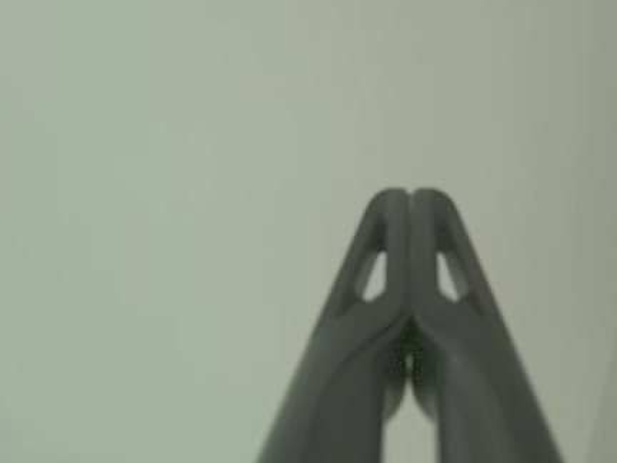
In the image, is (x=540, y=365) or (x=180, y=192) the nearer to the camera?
(x=180, y=192)

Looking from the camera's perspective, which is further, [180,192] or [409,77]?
[180,192]

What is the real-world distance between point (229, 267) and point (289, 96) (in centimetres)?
27.6

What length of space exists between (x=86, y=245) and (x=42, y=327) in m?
0.19

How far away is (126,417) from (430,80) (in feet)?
2.53

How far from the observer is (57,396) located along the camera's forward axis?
1163 mm

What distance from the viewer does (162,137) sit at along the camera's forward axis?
2.660 feet

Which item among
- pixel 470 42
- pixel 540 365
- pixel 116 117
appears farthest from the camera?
pixel 540 365

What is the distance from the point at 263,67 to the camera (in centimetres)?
73.3

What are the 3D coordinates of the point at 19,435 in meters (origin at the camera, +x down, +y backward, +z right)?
(0.330, -1.248, -0.469)

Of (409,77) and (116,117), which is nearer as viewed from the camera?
(409,77)

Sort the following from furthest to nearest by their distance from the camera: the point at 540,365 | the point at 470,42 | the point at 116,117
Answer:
the point at 540,365 → the point at 116,117 → the point at 470,42

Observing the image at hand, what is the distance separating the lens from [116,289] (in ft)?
3.24

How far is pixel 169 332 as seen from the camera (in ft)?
3.39

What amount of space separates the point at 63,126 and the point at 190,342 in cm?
36.7

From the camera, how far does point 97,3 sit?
716 mm

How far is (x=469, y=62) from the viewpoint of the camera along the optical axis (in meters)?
0.69

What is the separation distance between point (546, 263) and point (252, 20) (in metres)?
0.46

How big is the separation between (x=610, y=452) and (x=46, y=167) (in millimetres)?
684

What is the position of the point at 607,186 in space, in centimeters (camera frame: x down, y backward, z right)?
(-5.1, -76.5, 34.4)

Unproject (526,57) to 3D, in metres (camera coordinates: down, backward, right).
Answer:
(-0.177, -0.675, 0.220)

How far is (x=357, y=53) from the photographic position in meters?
0.70

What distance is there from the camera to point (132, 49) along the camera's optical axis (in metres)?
0.74
